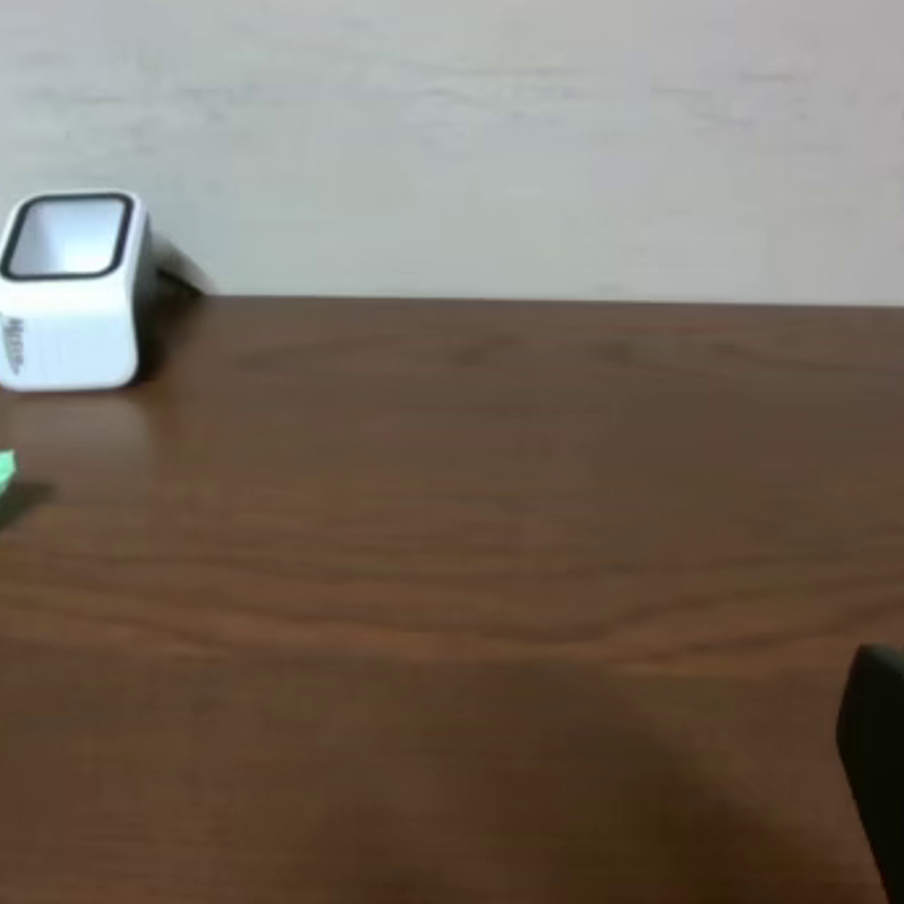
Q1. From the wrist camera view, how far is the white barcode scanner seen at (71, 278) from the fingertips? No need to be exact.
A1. 0.44 m

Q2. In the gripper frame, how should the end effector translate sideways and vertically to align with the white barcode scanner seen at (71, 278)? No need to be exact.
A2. 0.18 m to the left, 0.05 m down

